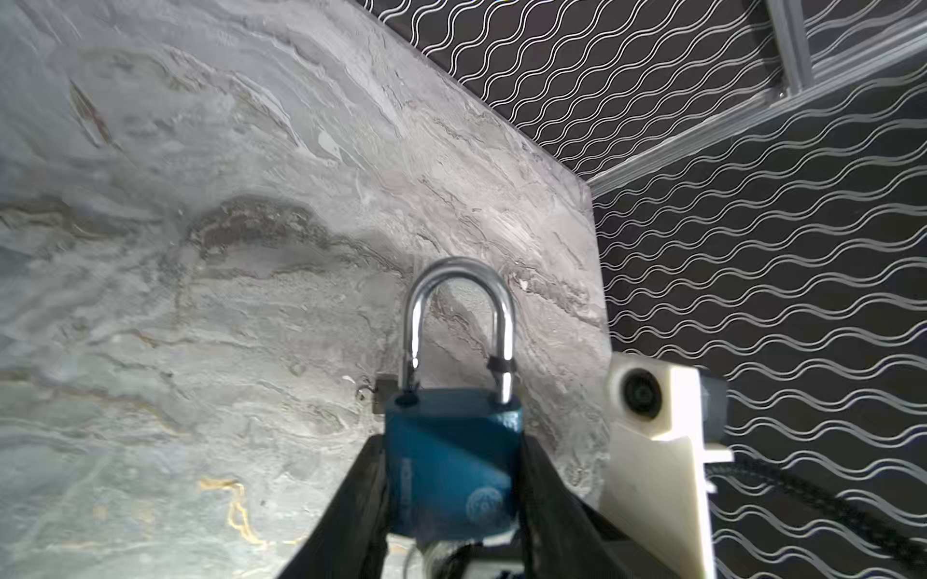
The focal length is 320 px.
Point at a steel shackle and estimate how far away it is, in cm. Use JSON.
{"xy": [449, 268], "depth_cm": 8.7}
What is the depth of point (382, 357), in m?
0.356
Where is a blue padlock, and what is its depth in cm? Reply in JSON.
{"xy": [452, 437], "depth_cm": 8.5}
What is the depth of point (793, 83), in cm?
56.9
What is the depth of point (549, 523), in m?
0.067
